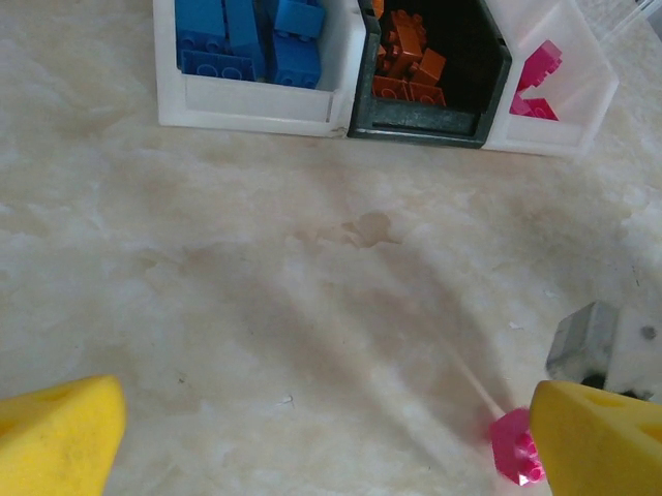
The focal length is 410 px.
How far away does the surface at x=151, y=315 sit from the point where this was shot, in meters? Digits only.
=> 0.217
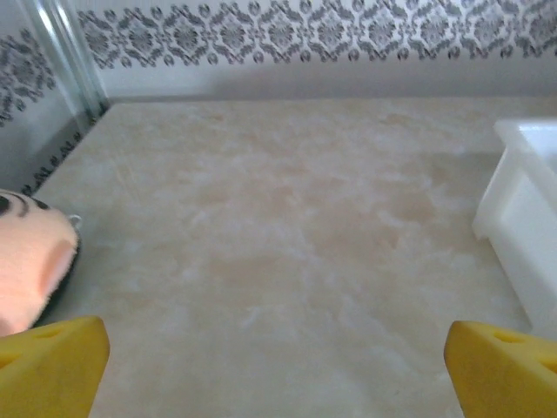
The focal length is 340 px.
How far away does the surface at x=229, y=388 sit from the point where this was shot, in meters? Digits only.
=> 0.189
